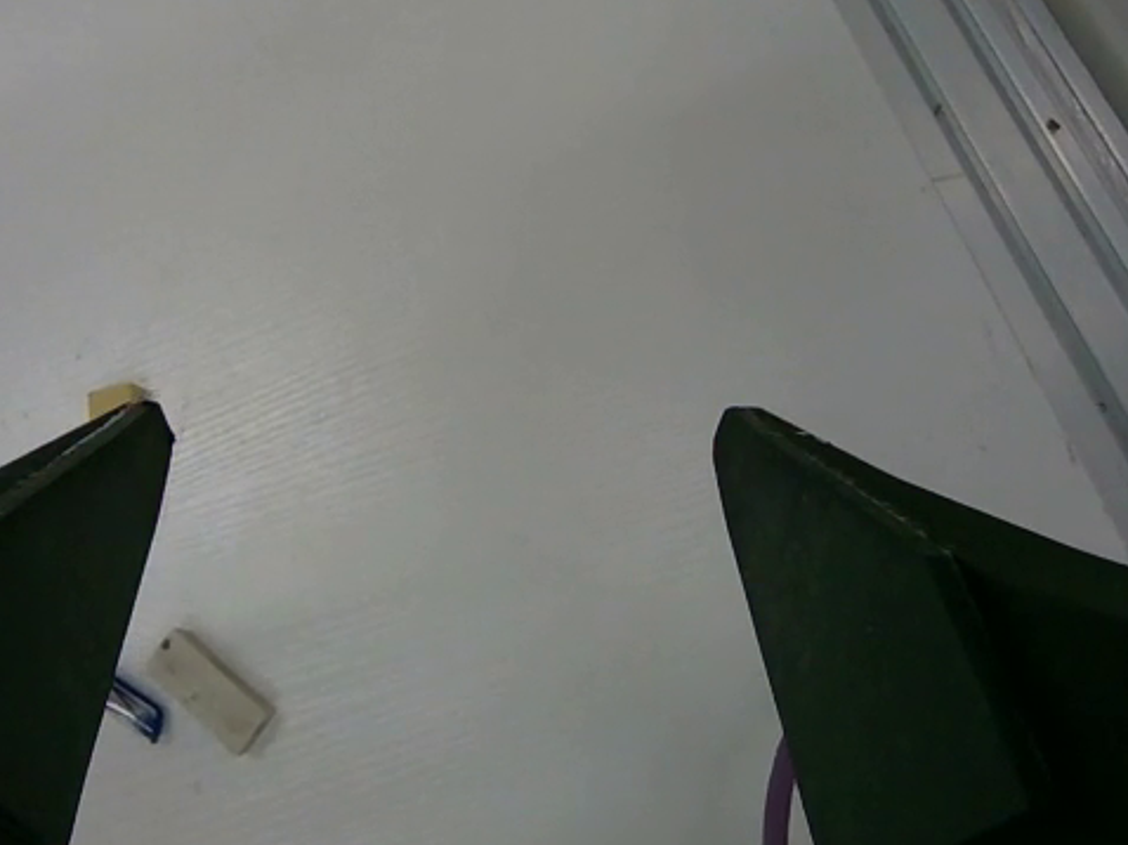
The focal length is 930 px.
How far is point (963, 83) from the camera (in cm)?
41.8
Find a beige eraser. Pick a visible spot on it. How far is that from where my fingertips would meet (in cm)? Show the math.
Where the fingertips would meet: pixel (435, 426), depth ≈ 14.9 cm
Beige eraser: pixel (185, 666), depth ≈ 37.3 cm
Ahead = object depth − fingertip depth = 37.3 − 14.9 = 22.4 cm
Right of the fingertips ≈ -10.1 cm
Down from the fingertips ≈ 12.9 cm
Straight-line distance = √(ahead² + right² + down²) = √(22.4² + (-10.1)² + 12.9²) = 27.8 cm
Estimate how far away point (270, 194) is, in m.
0.442
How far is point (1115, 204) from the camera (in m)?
0.392
